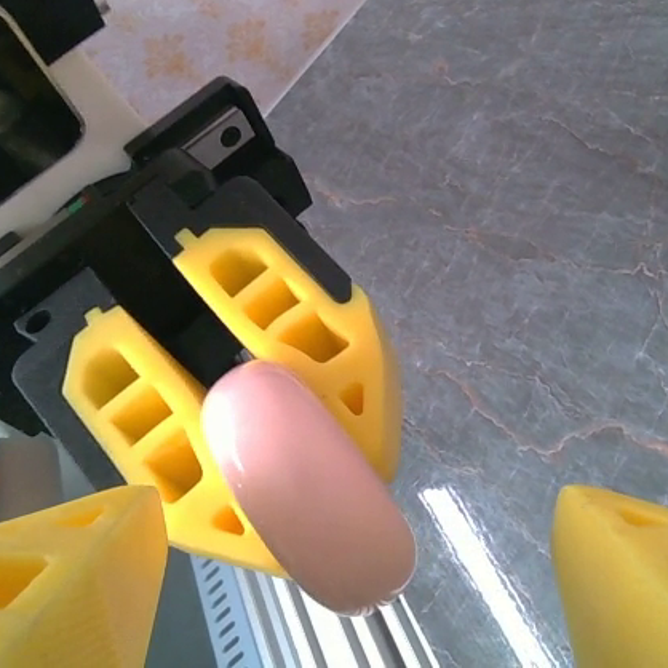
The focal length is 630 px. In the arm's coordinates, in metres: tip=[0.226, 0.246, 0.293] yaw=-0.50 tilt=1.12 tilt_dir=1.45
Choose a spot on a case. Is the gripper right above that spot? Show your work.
Case: at (310, 485)
Spot straight below the gripper: (384, 520)
Gap right in the picture: about -0.007 m
Gap up in the picture: about 0.005 m
Picture right, in the arm's axes = (cos(yaw), sin(yaw)) = (cos(-0.50), sin(-0.50)) = (0.878, -0.479)
Picture up, in the arm's axes = (-sin(yaw), cos(yaw)) = (0.479, 0.878)
Move = gap right * picture right + gap up * picture up = -0.007 * (0.878, -0.479) + 0.005 * (0.479, 0.878) = (-0.004, 0.008) m
Goal = tip + move = (0.226, 0.246) + (-0.004, 0.008) = (0.222, 0.254) m
Length of the move = sqrt((-0.004)^2 + 0.008^2) = 0.009 m
Lined up (within 0.02 m)? 0.009 < 0.02, so yes
